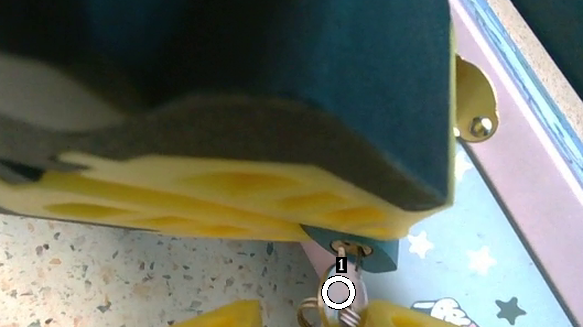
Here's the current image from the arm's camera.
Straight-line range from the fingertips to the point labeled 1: 1.7 cm.
